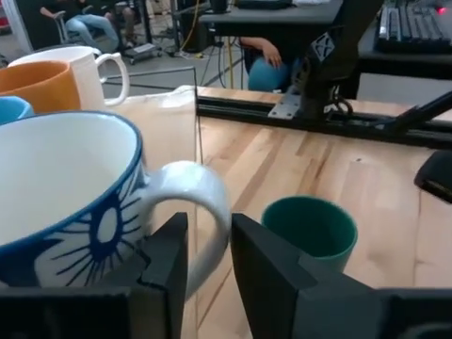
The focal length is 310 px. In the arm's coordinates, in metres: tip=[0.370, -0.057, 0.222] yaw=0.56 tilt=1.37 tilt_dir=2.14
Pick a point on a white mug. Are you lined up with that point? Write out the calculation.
White mug: at (89, 85)
Where the gripper would land if lowered straight down: below the picture
Error right in the picture ≈ -0.107 m
Error up in the picture ≈ 0.231 m
Picture right, in the arm's axes = (cos(yaw), sin(yaw)) = (cos(0.56), sin(0.56)) = (0.847, 0.531)
Picture up, in the arm's axes = (-sin(yaw), cos(yaw)) = (-0.531, 0.847)
Move = error right * picture right + error up * picture up = -0.107 * (0.847, 0.531) + 0.231 * (-0.531, 0.847) = (-0.213, 0.139) m
Target = tip + move = (0.370, -0.057) + (-0.213, 0.139) = (0.157, 0.082) m
Length of the move = sqrt((-0.213)^2 + 0.139^2) = 0.254 m
Lined up (within 0.02 m)? 0.254 >= 0.02, so no
